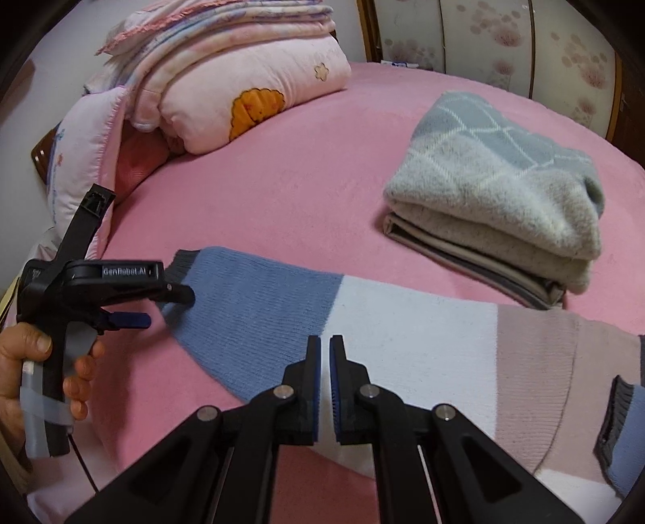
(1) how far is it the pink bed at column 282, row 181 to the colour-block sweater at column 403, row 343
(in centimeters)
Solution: Between the pink bed at column 282, row 181 and the colour-block sweater at column 403, row 343, the distance is 28.4 cm.
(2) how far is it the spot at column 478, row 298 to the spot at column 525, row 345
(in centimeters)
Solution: Between the spot at column 478, row 298 and the spot at column 525, row 345, the distance is 6.4 cm.
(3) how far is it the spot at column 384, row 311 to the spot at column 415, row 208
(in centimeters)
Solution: Between the spot at column 384, row 311 and the spot at column 415, row 208, the distance is 10.5 cm.
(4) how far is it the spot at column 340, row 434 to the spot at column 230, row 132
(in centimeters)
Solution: Between the spot at column 340, row 434 and the spot at column 230, row 132, the distance is 63.1 cm.
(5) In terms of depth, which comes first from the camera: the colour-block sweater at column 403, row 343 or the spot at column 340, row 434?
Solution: In the comparison between the colour-block sweater at column 403, row 343 and the spot at column 340, row 434, the closer to the camera is the spot at column 340, row 434.
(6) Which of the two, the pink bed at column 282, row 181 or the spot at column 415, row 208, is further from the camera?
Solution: Of the pink bed at column 282, row 181 and the spot at column 415, row 208, the camera is farther from the pink bed at column 282, row 181.
